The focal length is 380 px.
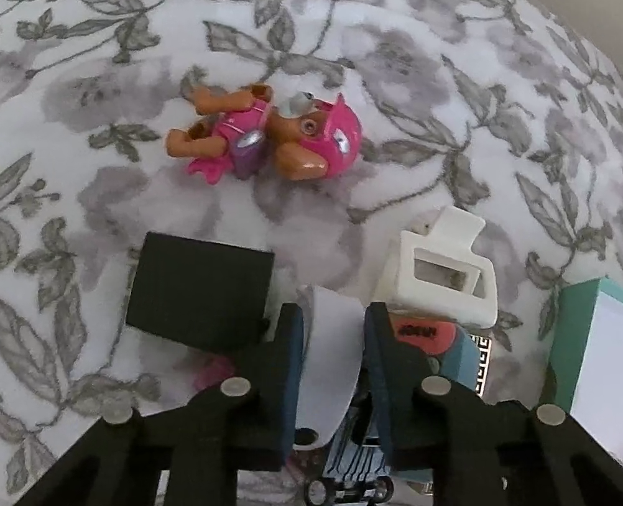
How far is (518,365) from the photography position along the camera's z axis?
18.1 cm

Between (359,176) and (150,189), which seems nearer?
(150,189)

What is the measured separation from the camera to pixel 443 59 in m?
0.21

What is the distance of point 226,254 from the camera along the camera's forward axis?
0.14m

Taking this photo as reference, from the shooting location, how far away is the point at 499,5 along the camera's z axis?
24.9cm

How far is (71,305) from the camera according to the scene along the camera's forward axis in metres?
0.15

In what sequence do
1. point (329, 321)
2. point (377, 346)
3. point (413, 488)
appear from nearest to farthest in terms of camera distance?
point (377, 346) → point (329, 321) → point (413, 488)

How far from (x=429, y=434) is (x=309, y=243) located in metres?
0.11

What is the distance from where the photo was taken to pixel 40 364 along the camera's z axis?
5.36 inches

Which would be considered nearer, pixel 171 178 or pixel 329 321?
pixel 329 321

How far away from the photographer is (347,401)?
114 millimetres

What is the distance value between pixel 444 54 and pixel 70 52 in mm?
238

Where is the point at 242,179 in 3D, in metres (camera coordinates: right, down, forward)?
(-0.032, -0.034, 0.174)

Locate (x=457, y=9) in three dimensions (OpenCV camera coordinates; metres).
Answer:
(0.112, -0.185, 0.234)

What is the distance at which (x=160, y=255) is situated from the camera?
0.445 feet

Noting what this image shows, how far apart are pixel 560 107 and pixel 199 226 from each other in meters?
0.27

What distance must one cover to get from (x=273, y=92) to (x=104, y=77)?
3.74 inches

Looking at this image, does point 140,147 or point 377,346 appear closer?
point 377,346

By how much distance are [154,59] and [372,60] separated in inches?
4.95

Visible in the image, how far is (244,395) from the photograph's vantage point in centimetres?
7.8

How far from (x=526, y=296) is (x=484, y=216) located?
0.05 metres

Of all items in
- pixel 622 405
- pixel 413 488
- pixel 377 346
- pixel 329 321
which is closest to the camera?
pixel 377 346

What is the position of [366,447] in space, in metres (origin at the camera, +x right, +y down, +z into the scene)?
(0.018, 0.069, 0.121)
